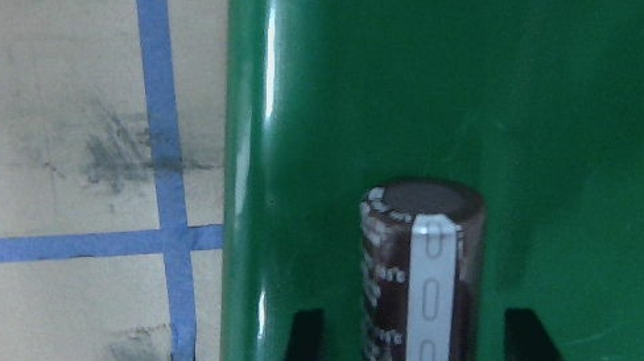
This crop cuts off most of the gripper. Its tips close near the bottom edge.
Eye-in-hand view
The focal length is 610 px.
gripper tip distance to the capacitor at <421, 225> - 4.6 cm.
